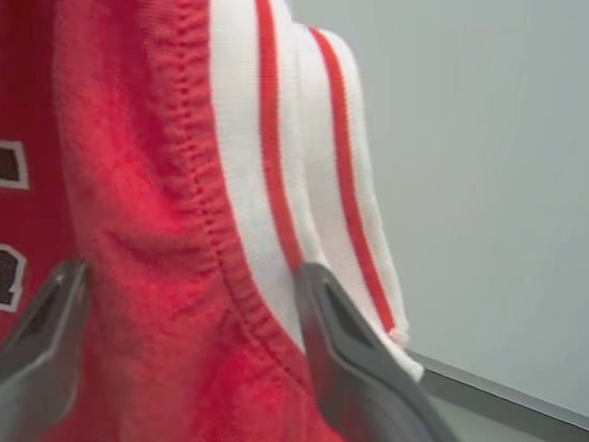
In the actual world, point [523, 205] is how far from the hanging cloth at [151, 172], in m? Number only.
0.604

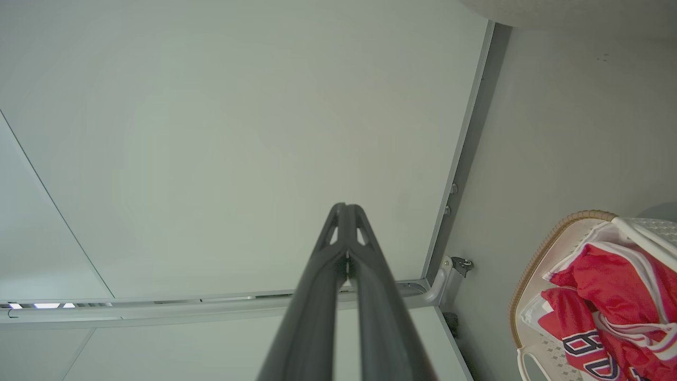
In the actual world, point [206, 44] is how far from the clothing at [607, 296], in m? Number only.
0.800

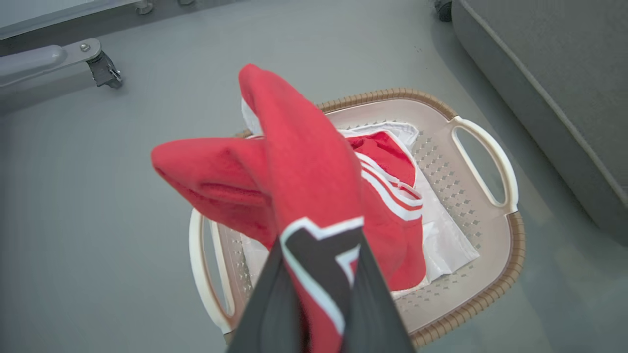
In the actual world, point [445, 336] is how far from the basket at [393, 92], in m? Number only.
0.336

